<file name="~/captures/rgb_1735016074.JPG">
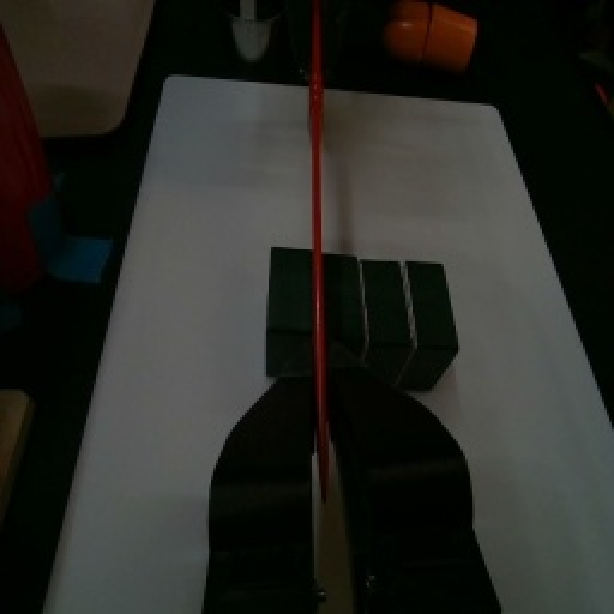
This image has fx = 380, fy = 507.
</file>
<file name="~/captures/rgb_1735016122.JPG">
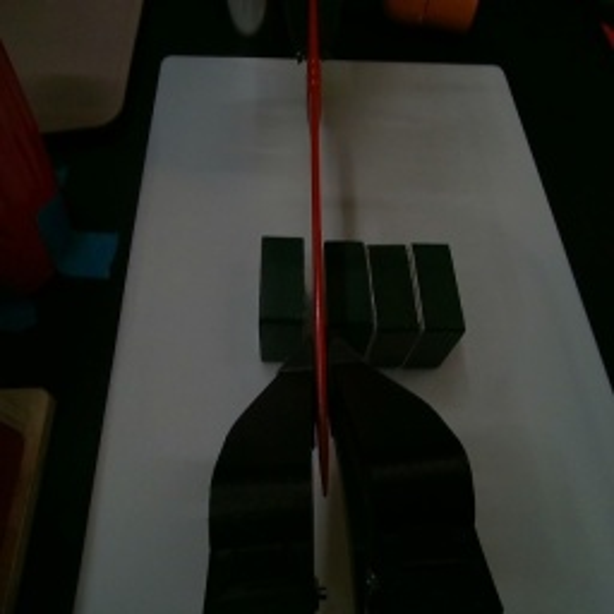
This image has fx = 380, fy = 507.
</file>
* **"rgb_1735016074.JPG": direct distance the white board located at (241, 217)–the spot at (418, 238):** 0.114 m
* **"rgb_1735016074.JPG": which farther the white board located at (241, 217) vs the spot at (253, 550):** The white board located at (241, 217)
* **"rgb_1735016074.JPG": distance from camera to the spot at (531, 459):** 0.194 m
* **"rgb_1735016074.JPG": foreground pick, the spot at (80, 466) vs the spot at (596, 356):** The spot at (80, 466)
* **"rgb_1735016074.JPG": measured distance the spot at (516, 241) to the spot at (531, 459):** 0.112 m
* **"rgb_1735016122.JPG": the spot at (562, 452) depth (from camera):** 0.182 m
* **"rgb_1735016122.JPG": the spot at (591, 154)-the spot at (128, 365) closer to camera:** The spot at (128, 365)
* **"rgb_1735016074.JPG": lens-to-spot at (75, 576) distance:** 0.157 m
